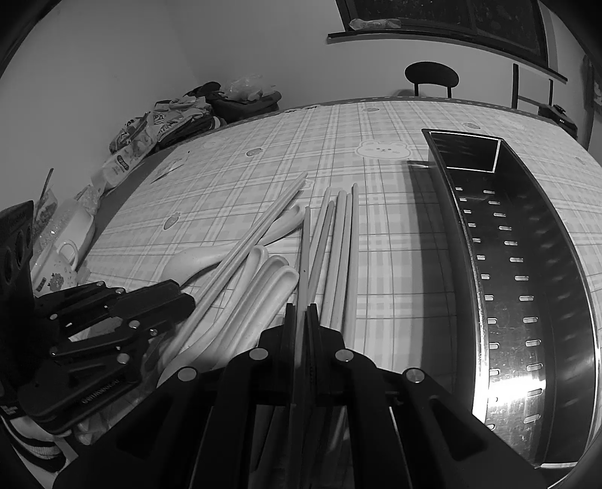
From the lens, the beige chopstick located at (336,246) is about 16.5 centimeters away.
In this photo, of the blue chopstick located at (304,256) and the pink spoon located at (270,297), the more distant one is the blue chopstick.
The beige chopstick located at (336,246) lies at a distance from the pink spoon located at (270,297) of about 6.0 centimeters.
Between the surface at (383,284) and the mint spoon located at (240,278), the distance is 9.6 centimeters.
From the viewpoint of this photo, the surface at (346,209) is 18.7 centimeters away.
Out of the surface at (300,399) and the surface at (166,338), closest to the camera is the surface at (300,399).
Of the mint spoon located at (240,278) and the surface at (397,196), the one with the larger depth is the surface at (397,196).
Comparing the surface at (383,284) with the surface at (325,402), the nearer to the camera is the surface at (325,402).
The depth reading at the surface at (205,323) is 15.3 centimeters.
